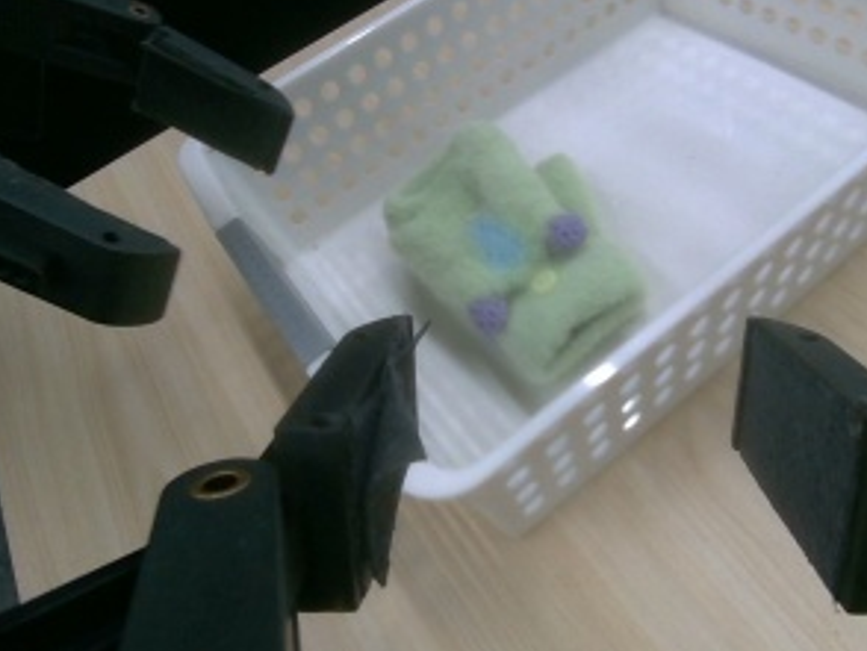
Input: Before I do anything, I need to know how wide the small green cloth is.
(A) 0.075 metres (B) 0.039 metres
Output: A
